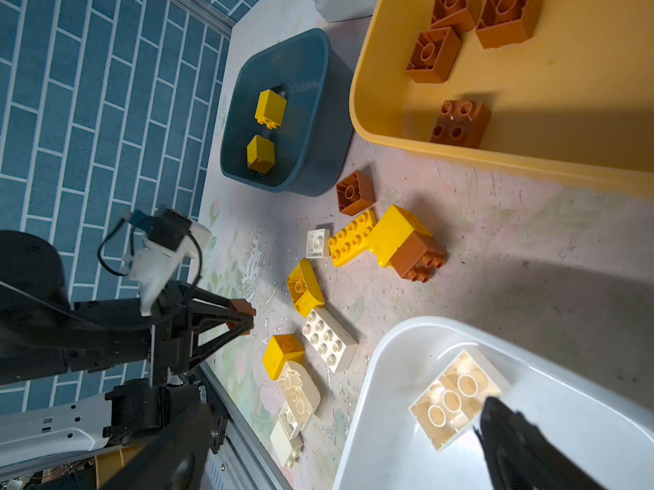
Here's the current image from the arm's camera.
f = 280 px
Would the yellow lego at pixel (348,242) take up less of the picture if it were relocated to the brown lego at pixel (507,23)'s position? No.
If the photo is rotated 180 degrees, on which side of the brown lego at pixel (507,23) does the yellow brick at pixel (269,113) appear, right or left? Right.
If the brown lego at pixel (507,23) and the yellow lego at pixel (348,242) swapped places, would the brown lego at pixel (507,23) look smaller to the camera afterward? Yes.
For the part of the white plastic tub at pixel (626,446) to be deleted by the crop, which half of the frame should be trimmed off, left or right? Right.
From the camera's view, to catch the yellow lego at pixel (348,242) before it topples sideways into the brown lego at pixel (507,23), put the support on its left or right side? Right.
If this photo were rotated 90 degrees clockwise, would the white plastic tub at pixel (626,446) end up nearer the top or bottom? Bottom.
